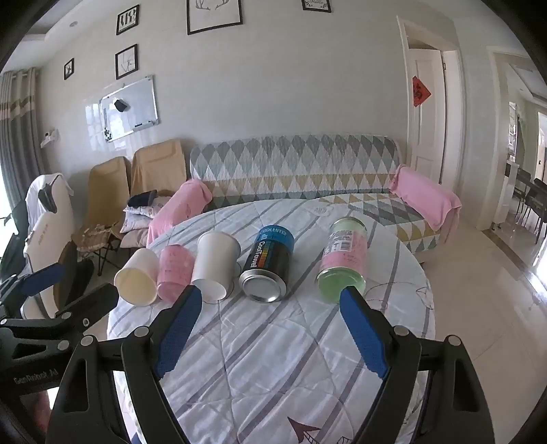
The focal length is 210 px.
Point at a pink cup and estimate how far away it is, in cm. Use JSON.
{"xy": [175, 259], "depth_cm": 28.0}
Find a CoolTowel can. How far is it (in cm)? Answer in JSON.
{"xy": [265, 276], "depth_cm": 25.0}
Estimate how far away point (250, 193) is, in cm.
137.7
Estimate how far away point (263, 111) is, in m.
1.31
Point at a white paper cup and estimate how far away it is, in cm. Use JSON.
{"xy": [135, 279], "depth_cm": 26.2}
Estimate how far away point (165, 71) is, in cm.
107.3
